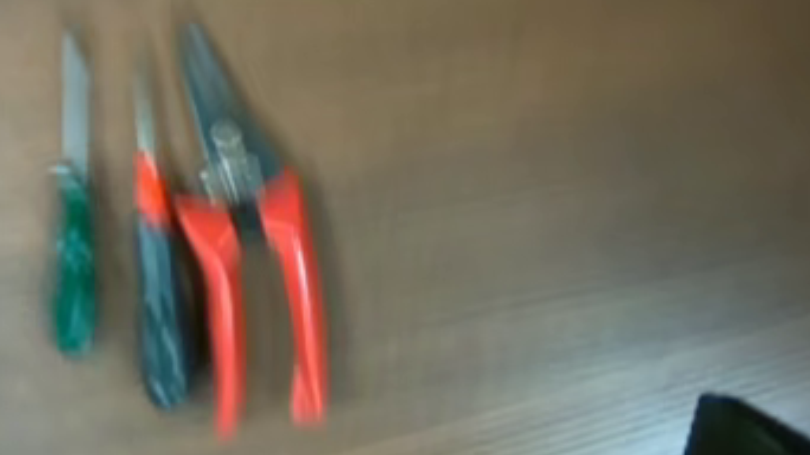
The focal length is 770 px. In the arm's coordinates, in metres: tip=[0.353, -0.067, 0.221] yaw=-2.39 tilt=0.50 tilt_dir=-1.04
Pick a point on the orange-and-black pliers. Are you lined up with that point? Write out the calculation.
Orange-and-black pliers: pixel (252, 202)
Going straight down, the gripper lands at: (251, 259)
Offset right in the image: about 0.000 m
Offset up in the image: about 0.025 m
Image right, in the arm's axes = (cos(yaw), sin(yaw)) = (cos(-2.39), sin(-2.39)) = (-0.731, -0.683)
Image up, in the arm's axes = (-sin(yaw), cos(yaw)) = (0.683, -0.731)
Move = offset right * image right + offset up * image up = 0.000 * (-0.731, -0.683) + 0.025 * (0.683, -0.731) = (0.017, -0.018) m
Goal = tip + move = (0.353, -0.067) + (0.017, -0.018) = (0.370, -0.085) m
Length of the move = sqrt(0.017^2 + (-0.018)^2) = 0.025 m
Lined up (within 0.02 m)? 0.025 >= 0.02, so no
